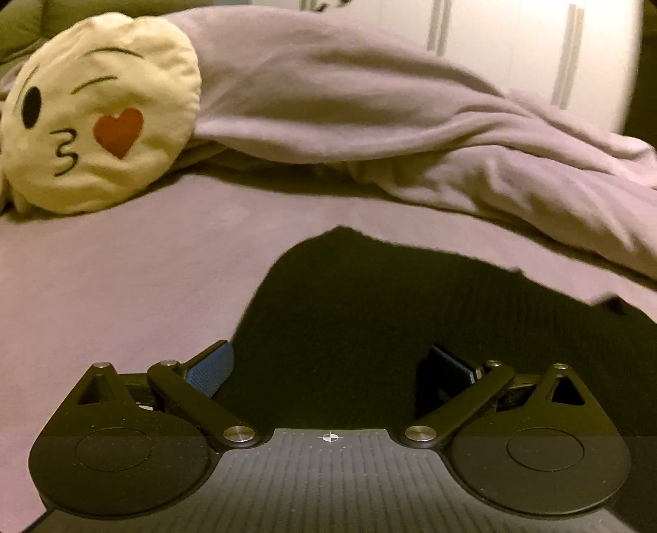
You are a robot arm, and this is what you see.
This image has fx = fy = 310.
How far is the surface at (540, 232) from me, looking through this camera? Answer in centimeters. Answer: 31.9
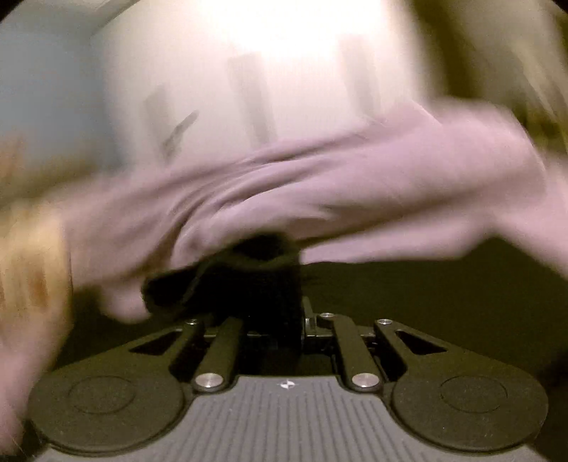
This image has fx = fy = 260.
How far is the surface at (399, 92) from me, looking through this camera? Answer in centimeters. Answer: 160.3
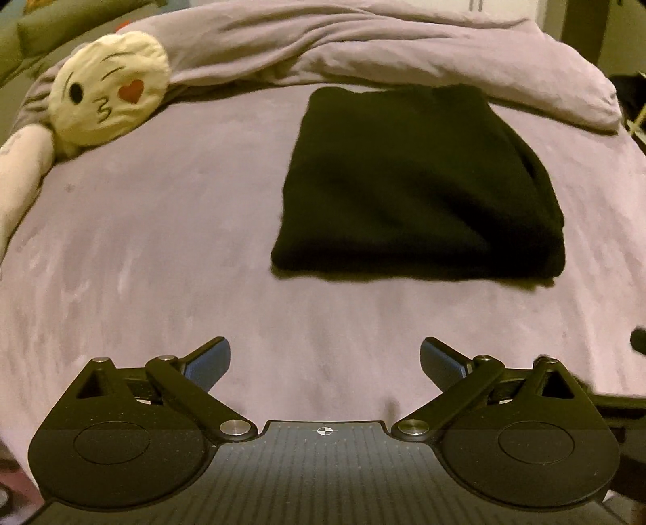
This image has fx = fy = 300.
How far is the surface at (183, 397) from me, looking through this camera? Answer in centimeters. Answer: 7.1
